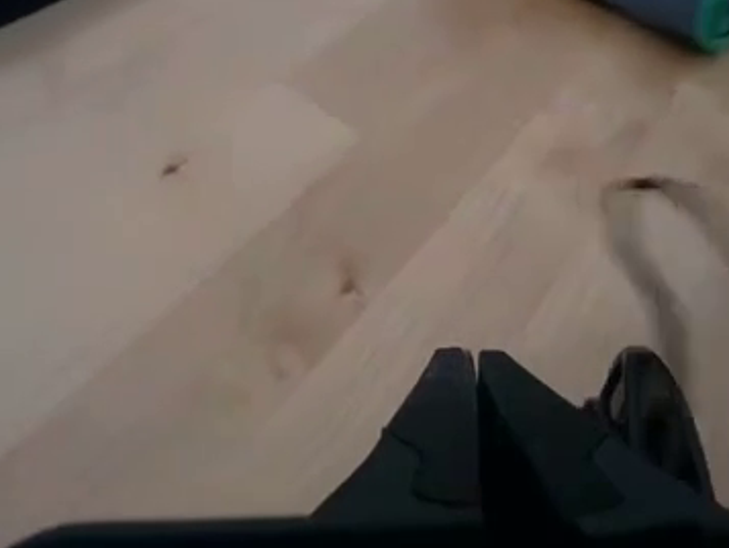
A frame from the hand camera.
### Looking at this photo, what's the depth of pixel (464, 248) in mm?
228 mm

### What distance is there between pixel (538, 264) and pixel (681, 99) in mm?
138 mm

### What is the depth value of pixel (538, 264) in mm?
229 mm

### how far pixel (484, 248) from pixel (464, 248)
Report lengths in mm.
8 mm

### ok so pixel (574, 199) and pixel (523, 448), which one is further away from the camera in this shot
Pixel (574, 199)

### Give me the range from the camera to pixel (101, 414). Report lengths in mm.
178 mm

